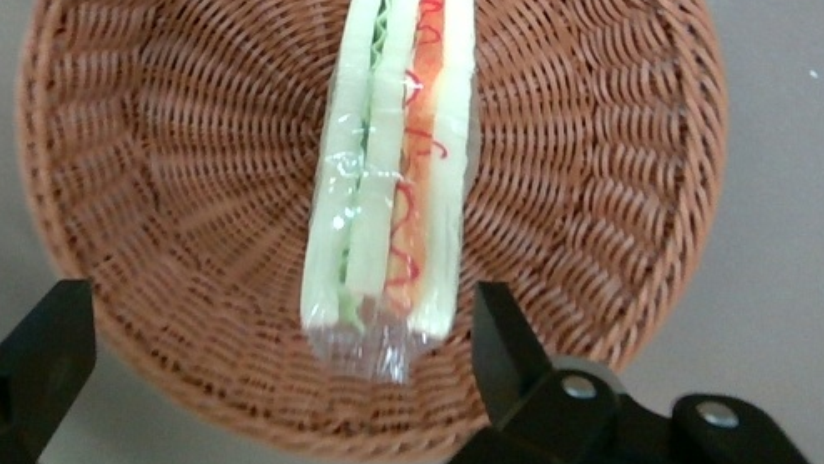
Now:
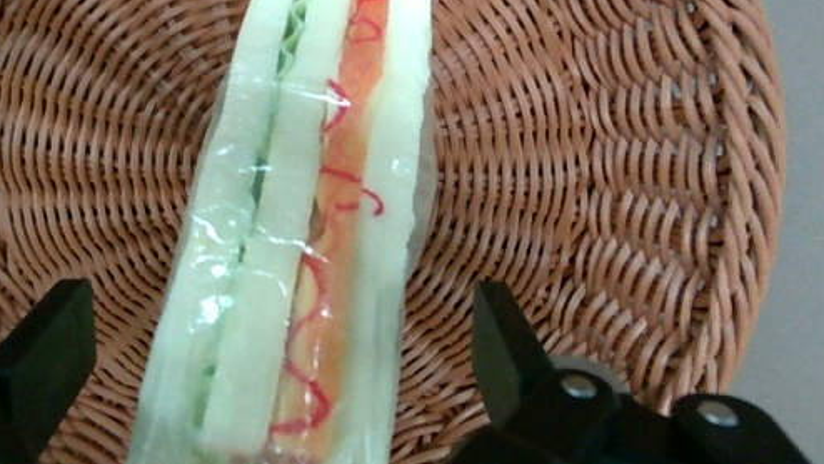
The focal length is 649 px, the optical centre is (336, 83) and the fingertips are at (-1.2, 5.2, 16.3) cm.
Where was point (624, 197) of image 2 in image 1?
[618, 148]
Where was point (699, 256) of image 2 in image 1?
[669, 188]
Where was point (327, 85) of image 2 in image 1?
[406, 74]
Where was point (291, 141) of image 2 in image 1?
[384, 111]
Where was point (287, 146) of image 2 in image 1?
[382, 114]
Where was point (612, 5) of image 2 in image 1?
[605, 9]
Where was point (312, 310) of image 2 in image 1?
[406, 215]
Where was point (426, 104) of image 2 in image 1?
[472, 84]
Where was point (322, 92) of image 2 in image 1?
[403, 78]
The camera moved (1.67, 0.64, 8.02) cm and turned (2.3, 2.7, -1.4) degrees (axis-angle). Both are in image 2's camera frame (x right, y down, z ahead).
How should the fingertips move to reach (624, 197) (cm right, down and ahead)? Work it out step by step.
Same point in image 1: (618, 148)
Lens distortion: small
Corrected for the turn = (618, 148) rotated by (-2.3, -2.7, 1.4) degrees = (582, 179)
Shift in x = 582 - 624 = -42 px
Pixels from centre = 582 - 336 = 246 px
Depth = (focal length · move right - pixels from centre · move ahead) / shift = (649 · 1.67 - 246 · 8.02) / (-42) = (1083.83 - 1972.92) / (-42) = -889.09 / (-42) = 21.2 cm
Right of the camera = (x - centre x) · depth / focal length = (624 - 336) · 21.2 / 649 = 9.4 cm
Down from the camera = (y - centre y) · depth / focal length = (197 - 83) · 21.2 / 649 = 3.7 cm
Offset = (right, down, depth) - fingertips = (9.4, 3.7, 21.2) - (-1.2, 5.2, 16.3) = (10.6, -1.5, 4.9) cm
Between the fingers? no
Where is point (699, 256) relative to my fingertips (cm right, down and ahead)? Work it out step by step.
Same point in image 1: (669, 188)
Lens distortion: small
Corrected for the turn = (669, 188) rotated by (-2.3, -2.7, 1.4) degrees = (631, 220)
Shift in x = 631 - 699 = -68 px
Pixels from centre = 631 - 336 = 295 px
Depth = (focal length · move right - pixels from centre · move ahead) / shift = (649 · 1.67 - 295 · 8.02) / (-68) = (1083.83 - 2365.9) / (-68) = -1282.07 / (-68) = 18.9 cm
Right of the camera = (x - centre x) · depth / focal length = (699 - 336) · 18.9 / 649 = 10.6 cm
Down from the camera = (y - centre y) · depth / focal length = (256 - 83) · 18.9 / 649 = 5.0 cm
Offset = (right, down, depth) - fingertips = (10.6, 5.0, 18.9) - (-1.2, 5.2, 16.3) = (11.8, -0.2, 2.6) cm
Between the fingers? no
